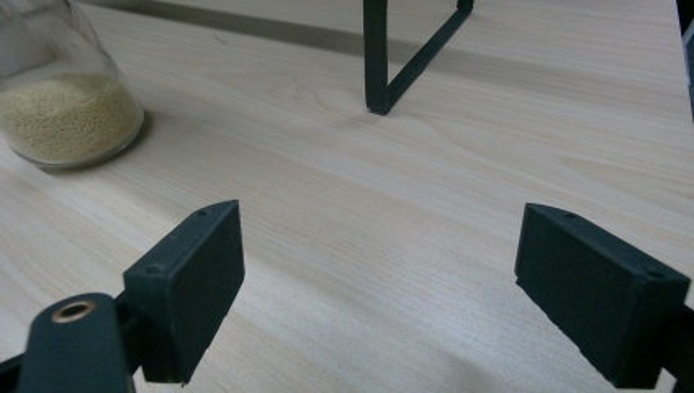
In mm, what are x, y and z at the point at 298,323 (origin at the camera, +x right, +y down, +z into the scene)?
(-18, 48, 134)

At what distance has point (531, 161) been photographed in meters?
0.19

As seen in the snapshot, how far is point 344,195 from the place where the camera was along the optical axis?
18.2cm

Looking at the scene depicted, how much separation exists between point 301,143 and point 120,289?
11.9cm

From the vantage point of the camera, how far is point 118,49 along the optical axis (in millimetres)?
337

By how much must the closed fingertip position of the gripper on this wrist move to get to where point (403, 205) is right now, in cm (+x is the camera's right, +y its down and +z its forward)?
(1.9, -0.2, 6.3)

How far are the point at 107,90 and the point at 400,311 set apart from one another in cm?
19.7

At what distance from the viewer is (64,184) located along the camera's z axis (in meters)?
0.20

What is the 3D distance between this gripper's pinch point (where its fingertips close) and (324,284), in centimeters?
4.8

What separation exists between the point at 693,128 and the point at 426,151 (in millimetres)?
158

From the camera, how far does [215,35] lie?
0.35 metres

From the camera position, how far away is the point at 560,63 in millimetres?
273

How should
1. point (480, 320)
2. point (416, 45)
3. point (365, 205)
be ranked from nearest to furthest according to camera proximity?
point (480, 320) < point (365, 205) < point (416, 45)

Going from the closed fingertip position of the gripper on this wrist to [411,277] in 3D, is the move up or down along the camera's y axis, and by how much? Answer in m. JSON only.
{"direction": "down", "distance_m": 0.027}

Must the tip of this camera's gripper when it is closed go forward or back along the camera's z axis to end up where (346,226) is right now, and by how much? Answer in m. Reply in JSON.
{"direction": "forward", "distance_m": 0.055}

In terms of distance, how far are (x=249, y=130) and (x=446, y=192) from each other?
0.13 metres

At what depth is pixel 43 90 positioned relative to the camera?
0.18 m

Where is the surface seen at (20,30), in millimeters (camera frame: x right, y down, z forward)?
(-156, -79, 170)

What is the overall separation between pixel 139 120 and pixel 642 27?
41.5 centimetres

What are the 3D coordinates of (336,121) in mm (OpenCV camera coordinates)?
(-6, -48, 230)

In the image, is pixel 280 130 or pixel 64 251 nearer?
pixel 64 251

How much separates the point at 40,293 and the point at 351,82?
0.22 m

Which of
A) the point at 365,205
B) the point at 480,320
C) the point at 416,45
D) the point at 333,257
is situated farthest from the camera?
the point at 416,45

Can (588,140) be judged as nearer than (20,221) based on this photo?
No

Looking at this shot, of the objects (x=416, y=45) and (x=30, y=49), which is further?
(x=416, y=45)

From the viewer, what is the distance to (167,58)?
317 mm

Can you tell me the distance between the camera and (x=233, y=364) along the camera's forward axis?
0.12 meters
